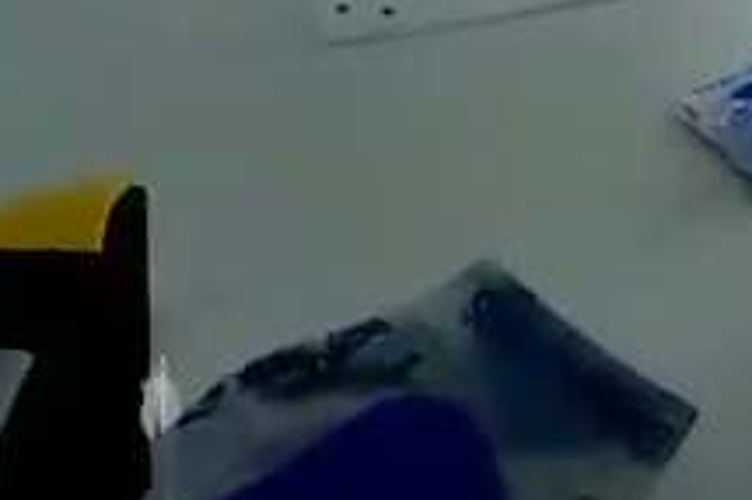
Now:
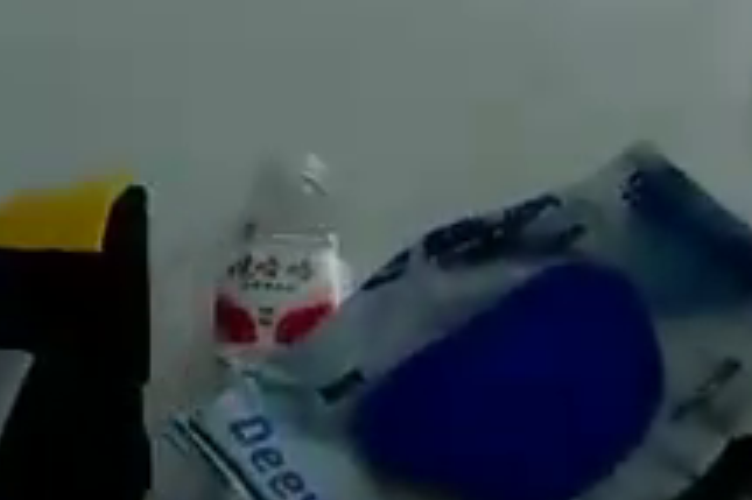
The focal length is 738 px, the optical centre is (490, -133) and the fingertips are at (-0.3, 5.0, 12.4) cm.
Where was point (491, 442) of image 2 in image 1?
out of view
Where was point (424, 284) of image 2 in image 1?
[242, 420]
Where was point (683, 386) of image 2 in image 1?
out of view
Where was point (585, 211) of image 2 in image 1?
[422, 337]
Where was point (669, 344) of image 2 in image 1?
[518, 482]
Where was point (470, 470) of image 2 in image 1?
out of view
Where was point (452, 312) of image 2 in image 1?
[274, 450]
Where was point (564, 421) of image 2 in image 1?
out of view
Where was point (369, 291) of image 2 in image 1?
[182, 427]
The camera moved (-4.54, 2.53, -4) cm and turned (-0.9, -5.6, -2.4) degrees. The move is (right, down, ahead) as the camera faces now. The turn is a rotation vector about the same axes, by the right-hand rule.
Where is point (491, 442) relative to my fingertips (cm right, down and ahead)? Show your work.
Same point in image 1: out of view, so can't triangulate
Estimated depth ~ 17.8 cm
Right of the camera ~ 0.0 cm
Down from the camera ~ 17.9 cm
Offset = (right, down, depth) - fingertips = (0.0, 17.9, 17.8) - (-0.3, 5.0, 12.4) = (0.3, 12.9, 5.4) cm
If I closed now, would that point be between the fingertips? no
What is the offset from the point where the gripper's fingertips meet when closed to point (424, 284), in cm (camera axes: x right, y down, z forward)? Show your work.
Same point in image 1: (242, 420)
Lens distortion: too large to triangulate
Estimated depth ~ 22.5 cm
Right of the camera ~ -2.3 cm
Down from the camera ~ 14.4 cm
Offset = (right, down, depth) - fingertips = (-2.3, 14.4, 22.5) - (-0.3, 5.0, 12.4) = (-2.0, 9.4, 10.1) cm
If I closed now, would that point be between the fingertips? no
